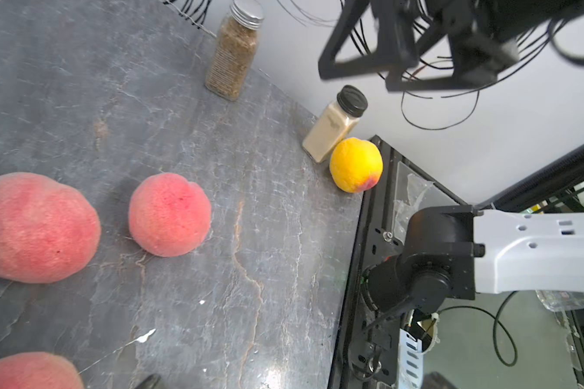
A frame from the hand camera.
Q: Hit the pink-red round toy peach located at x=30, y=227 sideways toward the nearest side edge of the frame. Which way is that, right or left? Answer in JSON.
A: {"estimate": "left"}
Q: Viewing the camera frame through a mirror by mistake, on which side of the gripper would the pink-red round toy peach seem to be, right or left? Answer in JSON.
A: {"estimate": "right"}
